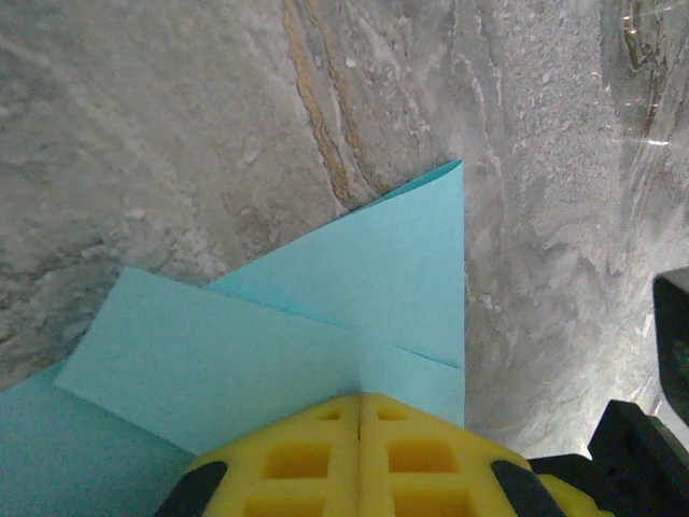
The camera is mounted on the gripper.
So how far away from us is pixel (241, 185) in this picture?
0.060 metres.
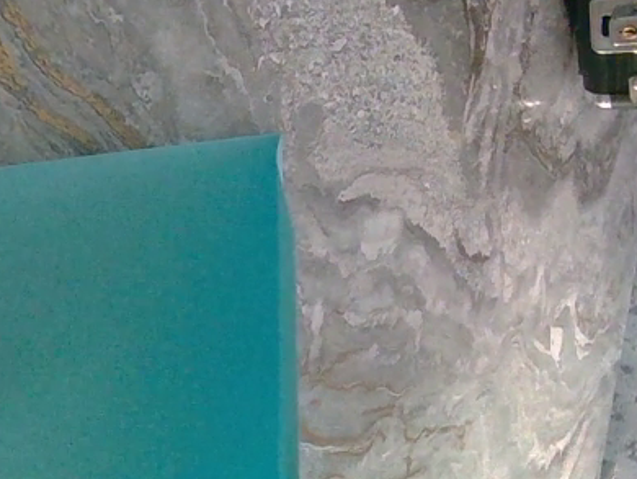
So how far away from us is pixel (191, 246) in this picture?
0.130 metres.
